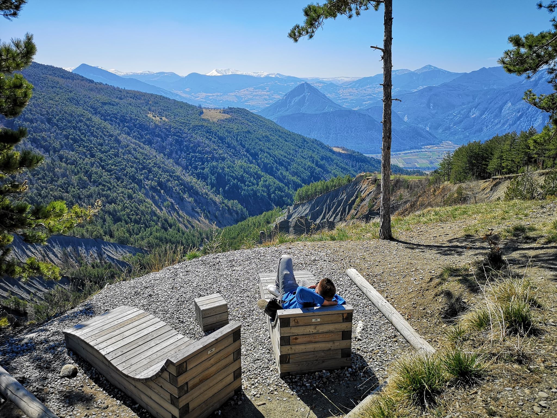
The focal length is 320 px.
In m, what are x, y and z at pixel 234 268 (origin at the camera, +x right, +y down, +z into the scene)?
(-1.22, 1.65, 8.84)

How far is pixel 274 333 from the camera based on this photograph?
489cm

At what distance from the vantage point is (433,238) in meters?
9.48

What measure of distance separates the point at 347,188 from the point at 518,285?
177 feet

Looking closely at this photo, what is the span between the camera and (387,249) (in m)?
9.18

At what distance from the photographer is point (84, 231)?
219 ft

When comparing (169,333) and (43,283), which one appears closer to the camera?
(169,333)

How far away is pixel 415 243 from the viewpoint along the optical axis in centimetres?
932

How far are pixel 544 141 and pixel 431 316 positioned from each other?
594 centimetres

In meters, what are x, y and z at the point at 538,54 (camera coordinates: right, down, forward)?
(6.08, -3.62, 7.46)

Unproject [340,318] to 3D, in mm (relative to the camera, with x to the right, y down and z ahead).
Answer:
(837, 1480, 4320)

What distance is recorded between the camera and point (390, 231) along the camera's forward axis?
10094 millimetres

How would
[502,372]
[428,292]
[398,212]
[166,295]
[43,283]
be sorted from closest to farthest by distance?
[502,372], [428,292], [166,295], [398,212], [43,283]

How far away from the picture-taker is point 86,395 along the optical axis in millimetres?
4195

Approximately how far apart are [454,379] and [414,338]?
1.84 meters

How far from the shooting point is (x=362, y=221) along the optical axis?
1580cm

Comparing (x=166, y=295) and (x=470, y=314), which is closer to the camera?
(x=470, y=314)

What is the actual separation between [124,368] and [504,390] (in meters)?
4.14

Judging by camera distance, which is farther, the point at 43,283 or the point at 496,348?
the point at 43,283

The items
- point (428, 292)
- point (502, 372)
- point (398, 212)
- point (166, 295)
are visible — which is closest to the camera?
point (502, 372)

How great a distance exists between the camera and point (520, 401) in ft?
8.89

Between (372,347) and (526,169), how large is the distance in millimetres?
21326

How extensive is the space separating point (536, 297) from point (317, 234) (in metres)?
9.34
